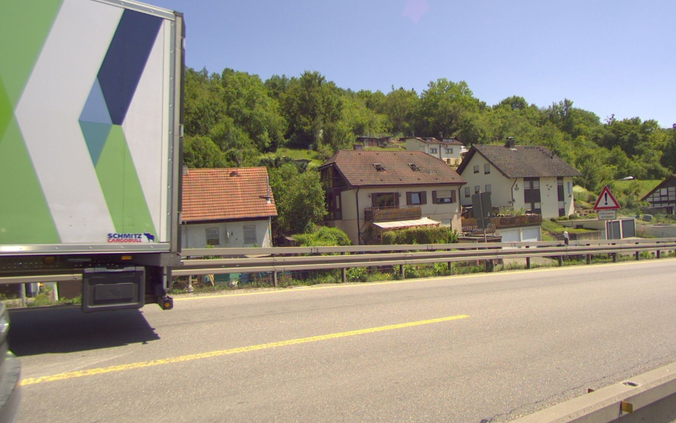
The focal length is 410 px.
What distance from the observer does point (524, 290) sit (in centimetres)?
929

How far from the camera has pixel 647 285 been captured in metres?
10.2

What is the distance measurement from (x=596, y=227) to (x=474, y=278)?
45.7 metres

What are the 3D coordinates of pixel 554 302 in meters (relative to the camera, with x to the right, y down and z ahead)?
(4.07, 1.64, 7.88)

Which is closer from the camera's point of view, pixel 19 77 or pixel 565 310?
pixel 19 77

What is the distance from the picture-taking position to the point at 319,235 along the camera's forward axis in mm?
32462

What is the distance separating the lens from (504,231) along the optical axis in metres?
43.7

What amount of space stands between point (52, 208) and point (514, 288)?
9.03 metres

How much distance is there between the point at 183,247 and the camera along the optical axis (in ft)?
16.9

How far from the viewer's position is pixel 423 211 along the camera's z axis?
40345mm

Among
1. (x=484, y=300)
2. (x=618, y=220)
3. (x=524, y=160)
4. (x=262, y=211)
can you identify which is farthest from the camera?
(x=524, y=160)

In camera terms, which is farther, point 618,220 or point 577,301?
point 618,220

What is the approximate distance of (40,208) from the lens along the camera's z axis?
172 inches

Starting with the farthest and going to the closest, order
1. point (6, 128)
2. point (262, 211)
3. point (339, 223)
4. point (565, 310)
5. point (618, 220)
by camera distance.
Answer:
point (618, 220)
point (339, 223)
point (262, 211)
point (565, 310)
point (6, 128)

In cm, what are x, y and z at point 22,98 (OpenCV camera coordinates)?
(-329, -113, 428)

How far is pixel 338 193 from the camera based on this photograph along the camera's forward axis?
130ft

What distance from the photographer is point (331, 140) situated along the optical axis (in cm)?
7555

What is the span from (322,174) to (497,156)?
92.8ft

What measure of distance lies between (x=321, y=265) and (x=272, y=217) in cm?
2779

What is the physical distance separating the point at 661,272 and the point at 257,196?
28.4m

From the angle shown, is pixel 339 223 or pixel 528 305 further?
pixel 339 223

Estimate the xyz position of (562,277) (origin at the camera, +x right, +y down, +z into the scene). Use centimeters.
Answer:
(606, 172, 1131)

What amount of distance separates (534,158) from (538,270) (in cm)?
5170
